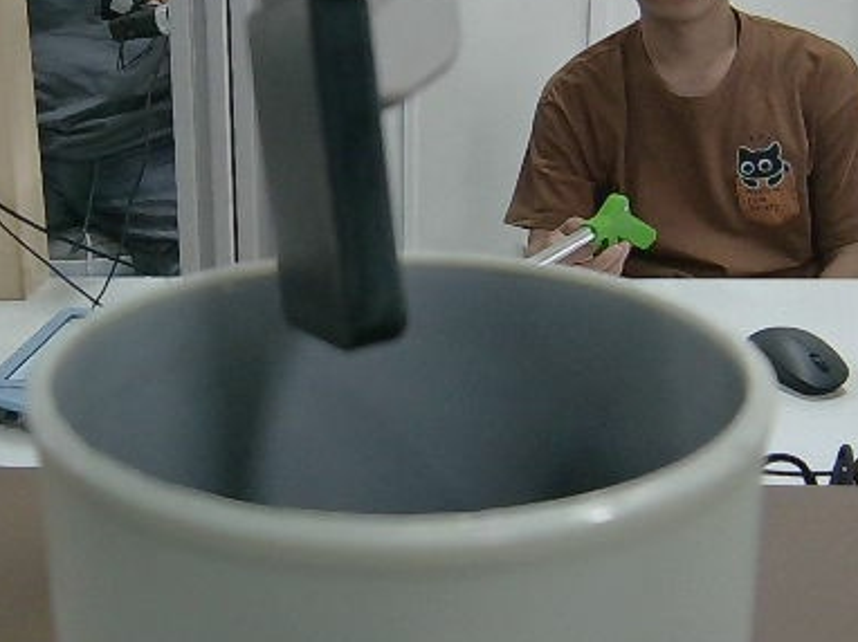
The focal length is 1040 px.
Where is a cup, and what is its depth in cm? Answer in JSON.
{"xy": [468, 537], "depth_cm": 8.4}
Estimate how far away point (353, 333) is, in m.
0.120
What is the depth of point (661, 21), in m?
1.496
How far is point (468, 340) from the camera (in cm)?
15.3
